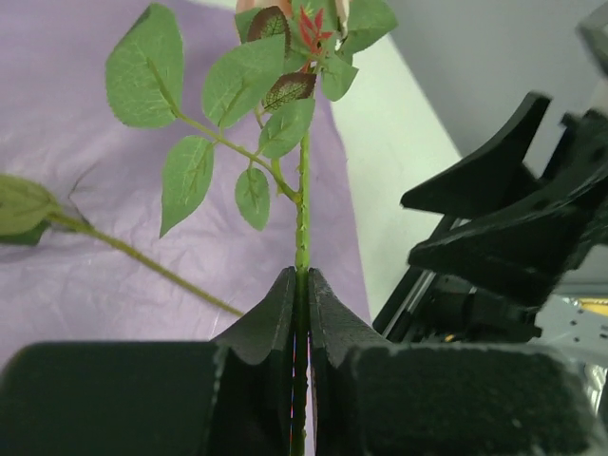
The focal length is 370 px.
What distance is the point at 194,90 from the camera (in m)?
0.385

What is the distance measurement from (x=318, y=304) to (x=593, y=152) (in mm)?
173

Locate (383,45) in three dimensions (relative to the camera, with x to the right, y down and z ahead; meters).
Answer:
(0.118, -0.289, 0.568)

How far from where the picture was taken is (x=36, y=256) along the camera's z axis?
0.981ft

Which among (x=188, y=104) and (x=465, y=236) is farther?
(x=188, y=104)

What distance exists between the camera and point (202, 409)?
0.032 m

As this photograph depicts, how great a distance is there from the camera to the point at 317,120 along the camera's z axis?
474 mm

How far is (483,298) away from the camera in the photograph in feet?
1.507

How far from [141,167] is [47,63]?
0.114 m

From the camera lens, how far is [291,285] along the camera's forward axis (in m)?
0.121

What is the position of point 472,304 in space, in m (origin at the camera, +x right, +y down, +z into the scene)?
(0.208, 0.089, 0.465)

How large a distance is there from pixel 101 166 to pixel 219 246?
0.432 feet

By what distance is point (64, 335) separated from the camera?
0.304 m

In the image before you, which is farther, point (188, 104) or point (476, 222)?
point (188, 104)

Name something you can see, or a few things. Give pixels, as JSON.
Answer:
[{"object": "flower", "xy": [302, 205]}]

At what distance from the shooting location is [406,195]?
11.86 inches

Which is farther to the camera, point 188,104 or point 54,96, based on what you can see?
point 188,104

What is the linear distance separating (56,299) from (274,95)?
0.264 meters
